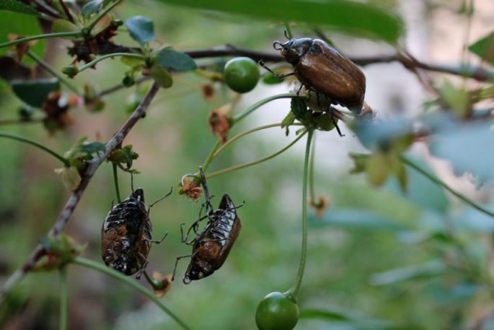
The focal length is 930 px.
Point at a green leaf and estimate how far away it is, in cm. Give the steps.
Pixel: (355, 220)
Edge pixels: (309, 216), (404, 227)
Apparent size = √((404 − 309)² + (227 − 216)²) = 96 px
Physical size ≈ 3.5 cm
Depth = focal length × physical size / apparent size = 930 × 3.5 / 96 = 33.9 cm
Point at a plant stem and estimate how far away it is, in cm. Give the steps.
Pixel: (303, 252)
Edge pixels: (295, 301), (311, 131)
Apparent size = √((311 − 295)² + (301 − 131)²) = 171 px
Physical size ≈ 3.3 cm
Depth = focal length × physical size / apparent size = 930 × 3.3 / 171 = 17.9 cm
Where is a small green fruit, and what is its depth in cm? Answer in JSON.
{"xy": [241, 74], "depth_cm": 19.5}
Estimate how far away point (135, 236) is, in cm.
18.8
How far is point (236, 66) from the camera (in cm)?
19.6
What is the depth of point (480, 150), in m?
0.135
